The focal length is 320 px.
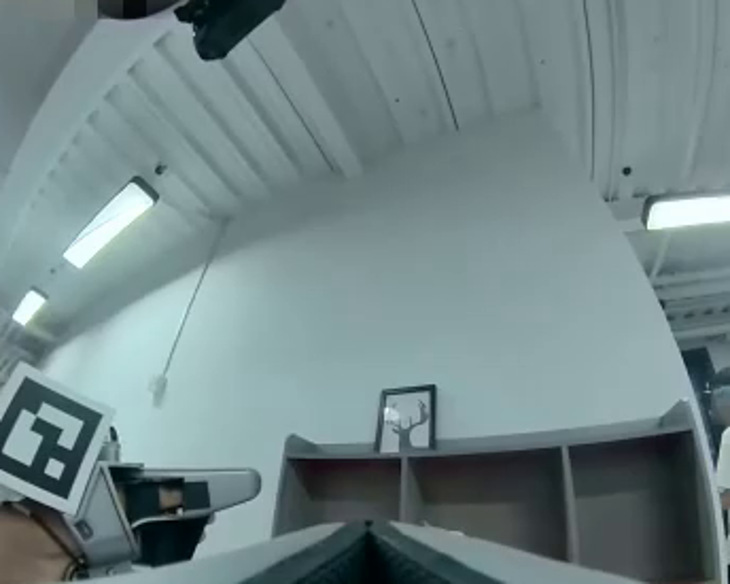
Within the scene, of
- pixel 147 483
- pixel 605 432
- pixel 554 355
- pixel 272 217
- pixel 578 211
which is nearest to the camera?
pixel 147 483

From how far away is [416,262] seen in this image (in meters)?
1.121

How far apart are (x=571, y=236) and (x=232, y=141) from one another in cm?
180.3

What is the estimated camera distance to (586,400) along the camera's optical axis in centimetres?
60.7

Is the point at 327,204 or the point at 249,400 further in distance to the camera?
the point at 327,204

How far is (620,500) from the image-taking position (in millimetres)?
444

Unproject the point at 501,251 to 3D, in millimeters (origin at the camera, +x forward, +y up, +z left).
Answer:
(992, 138, -432)

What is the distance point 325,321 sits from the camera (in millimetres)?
1128

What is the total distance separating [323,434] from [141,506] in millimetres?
745

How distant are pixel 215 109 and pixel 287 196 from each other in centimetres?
64.8

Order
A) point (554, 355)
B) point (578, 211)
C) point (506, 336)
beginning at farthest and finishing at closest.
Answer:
point (578, 211)
point (506, 336)
point (554, 355)

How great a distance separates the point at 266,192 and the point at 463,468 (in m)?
1.975

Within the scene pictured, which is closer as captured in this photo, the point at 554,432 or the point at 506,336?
the point at 554,432

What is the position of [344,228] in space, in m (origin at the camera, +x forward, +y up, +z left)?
(1.453, 0.285, 0.089)

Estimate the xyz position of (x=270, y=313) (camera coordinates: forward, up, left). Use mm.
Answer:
(1309, -81, 393)

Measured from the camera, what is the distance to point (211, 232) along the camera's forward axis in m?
2.232

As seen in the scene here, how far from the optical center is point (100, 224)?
5.750 feet

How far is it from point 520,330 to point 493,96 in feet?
4.303

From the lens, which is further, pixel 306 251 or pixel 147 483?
pixel 306 251

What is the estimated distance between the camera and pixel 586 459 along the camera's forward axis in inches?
20.60

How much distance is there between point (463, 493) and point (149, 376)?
1.646 m

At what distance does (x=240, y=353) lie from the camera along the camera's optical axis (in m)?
1.239

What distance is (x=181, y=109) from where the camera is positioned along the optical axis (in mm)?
1634
